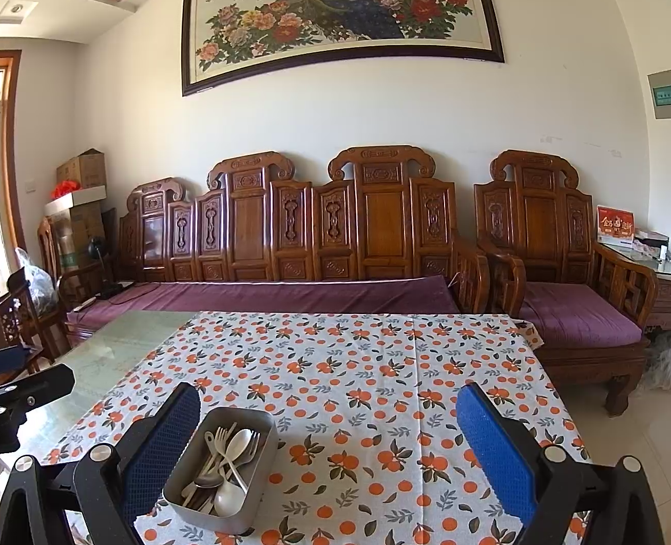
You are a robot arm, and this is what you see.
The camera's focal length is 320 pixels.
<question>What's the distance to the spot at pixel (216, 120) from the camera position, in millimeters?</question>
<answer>Roughly 1585 mm from the viewpoint.</answer>
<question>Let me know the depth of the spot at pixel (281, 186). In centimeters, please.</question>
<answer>It's about 158.0 cm away.</answer>
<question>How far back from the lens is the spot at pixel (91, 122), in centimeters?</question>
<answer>It's roughly 171.0 cm from the lens.</answer>
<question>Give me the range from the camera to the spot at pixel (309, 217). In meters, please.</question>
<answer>It's 1.566 m away.</answer>
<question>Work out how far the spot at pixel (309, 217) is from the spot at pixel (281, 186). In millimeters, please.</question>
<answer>I get 232 mm.</answer>
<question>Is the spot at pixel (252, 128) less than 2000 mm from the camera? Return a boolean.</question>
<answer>true</answer>
